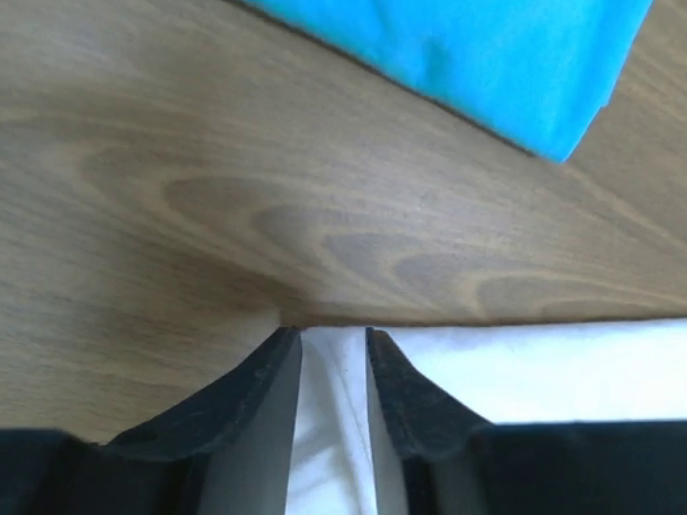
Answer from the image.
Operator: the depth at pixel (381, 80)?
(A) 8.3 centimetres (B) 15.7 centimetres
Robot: (B)
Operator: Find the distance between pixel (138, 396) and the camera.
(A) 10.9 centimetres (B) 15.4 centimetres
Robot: (B)
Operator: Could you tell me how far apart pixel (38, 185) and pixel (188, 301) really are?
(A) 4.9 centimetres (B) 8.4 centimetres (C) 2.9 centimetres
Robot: (A)
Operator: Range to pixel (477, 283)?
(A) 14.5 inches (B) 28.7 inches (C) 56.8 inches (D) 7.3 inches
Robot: (D)
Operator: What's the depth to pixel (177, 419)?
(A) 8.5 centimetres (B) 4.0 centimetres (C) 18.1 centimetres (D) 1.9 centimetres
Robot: (A)
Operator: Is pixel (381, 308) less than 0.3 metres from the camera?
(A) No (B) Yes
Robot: (B)
